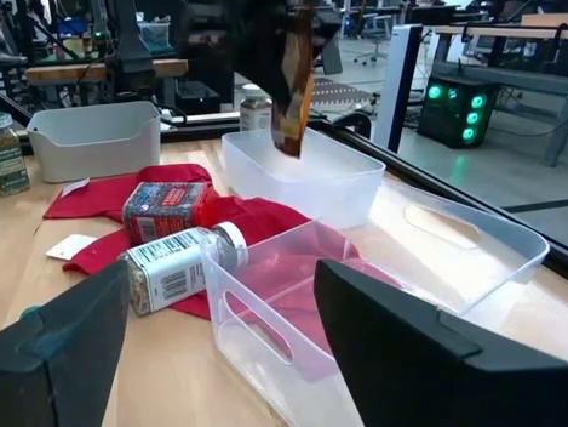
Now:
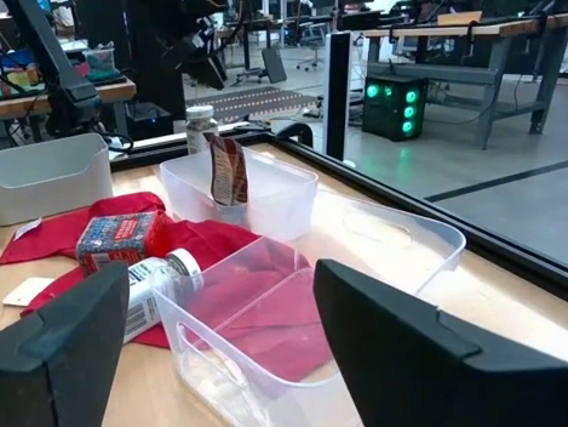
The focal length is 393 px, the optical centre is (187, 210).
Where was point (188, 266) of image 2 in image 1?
[234, 239]
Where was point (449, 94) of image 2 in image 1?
[522, 102]
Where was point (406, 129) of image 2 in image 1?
[466, 136]
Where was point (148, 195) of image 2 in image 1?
[196, 167]
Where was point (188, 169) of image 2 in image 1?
[240, 146]
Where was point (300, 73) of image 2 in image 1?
[357, 67]
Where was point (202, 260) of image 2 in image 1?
[249, 236]
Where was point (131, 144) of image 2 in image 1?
[184, 117]
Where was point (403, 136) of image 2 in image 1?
[462, 143]
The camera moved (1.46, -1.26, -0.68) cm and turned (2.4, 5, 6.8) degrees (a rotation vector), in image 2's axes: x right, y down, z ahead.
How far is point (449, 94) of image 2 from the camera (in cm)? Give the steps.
Same point in image 1: (522, 102)
Lens distortion: small
Without the rotation = (522, 102) rotated by (-2.4, -5, -6.8) degrees = (451, 92)
Shift in x = 451 − 449 = 2 px, too small to triangulate
Depth by eye ≈ 464.4 cm
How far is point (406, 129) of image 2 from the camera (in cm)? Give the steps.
Same point in image 1: (466, 136)
Lens distortion: small
Without the rotation = (466, 136) rotated by (-2.4, -5, -6.8) degrees = (406, 128)
Shift in y = 128 − 129 = -1 px, too small to triangulate
Depth by eye ≈ 392.9 cm
